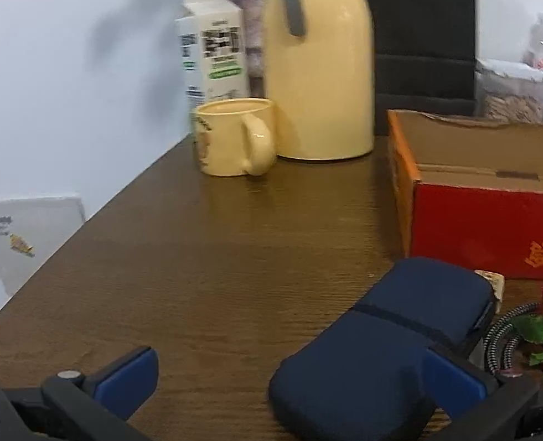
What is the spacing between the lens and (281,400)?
168 millimetres

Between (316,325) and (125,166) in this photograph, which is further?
(125,166)

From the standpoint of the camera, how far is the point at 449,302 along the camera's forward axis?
199mm

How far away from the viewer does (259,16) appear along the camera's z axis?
0.54m

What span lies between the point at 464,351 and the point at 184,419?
5.58 inches

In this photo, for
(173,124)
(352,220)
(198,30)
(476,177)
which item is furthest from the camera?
(173,124)

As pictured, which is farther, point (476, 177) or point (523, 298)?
point (476, 177)

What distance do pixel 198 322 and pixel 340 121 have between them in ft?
1.05

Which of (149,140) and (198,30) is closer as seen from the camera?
(198,30)

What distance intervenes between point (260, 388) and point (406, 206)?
162 mm

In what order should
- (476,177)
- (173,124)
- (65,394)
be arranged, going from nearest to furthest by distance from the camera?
(65,394) → (476,177) → (173,124)

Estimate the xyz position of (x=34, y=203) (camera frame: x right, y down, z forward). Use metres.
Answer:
(-0.606, -0.051, 0.936)

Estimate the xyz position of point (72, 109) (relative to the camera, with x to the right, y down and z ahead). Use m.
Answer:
(-0.435, -0.247, 0.811)

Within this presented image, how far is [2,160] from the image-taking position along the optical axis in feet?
2.97

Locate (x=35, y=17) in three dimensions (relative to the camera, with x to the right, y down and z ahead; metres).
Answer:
(-0.526, -0.456, 0.728)

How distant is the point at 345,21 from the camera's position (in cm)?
43.9

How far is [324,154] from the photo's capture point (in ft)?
1.63

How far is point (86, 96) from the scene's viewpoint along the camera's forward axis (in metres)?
0.79

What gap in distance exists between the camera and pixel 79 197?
910mm

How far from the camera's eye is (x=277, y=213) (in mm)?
383

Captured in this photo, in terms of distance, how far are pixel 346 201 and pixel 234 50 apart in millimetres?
302

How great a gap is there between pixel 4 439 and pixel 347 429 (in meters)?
0.13

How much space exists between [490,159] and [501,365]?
31.8 centimetres
